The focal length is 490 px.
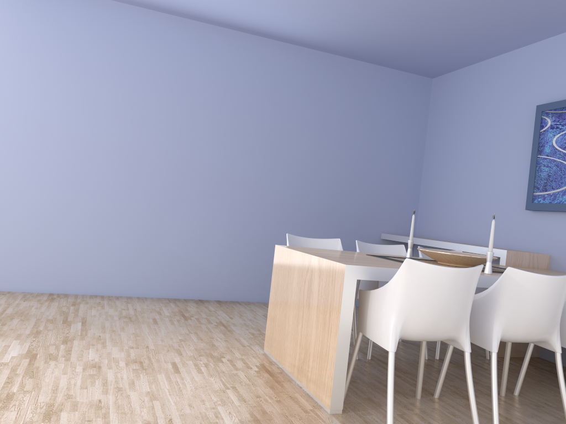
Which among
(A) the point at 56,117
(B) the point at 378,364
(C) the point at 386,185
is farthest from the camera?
(C) the point at 386,185

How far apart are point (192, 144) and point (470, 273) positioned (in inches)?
126

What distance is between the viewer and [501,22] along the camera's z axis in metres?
4.04

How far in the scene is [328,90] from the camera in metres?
5.25

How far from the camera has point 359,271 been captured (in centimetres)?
237

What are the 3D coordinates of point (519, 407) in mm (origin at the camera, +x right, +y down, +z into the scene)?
(1319, 1091, 2736)

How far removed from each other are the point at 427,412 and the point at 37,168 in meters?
3.68

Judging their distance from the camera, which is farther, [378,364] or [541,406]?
[378,364]

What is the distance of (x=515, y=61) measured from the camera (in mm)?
4564

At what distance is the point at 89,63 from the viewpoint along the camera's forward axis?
4.42 meters

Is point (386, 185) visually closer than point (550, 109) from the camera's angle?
No

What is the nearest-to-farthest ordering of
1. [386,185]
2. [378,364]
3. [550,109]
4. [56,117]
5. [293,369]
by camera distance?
1. [293,369]
2. [378,364]
3. [550,109]
4. [56,117]
5. [386,185]

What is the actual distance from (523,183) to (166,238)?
3302 mm

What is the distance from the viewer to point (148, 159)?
15.2 feet

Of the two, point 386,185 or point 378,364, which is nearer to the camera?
point 378,364

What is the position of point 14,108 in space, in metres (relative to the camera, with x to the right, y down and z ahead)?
(-2.31, -0.89, 4.22)

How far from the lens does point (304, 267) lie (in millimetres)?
2790

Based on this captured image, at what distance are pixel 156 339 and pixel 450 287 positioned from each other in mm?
1997

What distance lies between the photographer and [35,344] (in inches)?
114

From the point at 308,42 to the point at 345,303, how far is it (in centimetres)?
342

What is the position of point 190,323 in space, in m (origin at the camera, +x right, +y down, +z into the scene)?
(-0.72, 0.87, 3.82)

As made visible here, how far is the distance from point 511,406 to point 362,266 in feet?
4.13

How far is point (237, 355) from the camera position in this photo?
10.2 ft
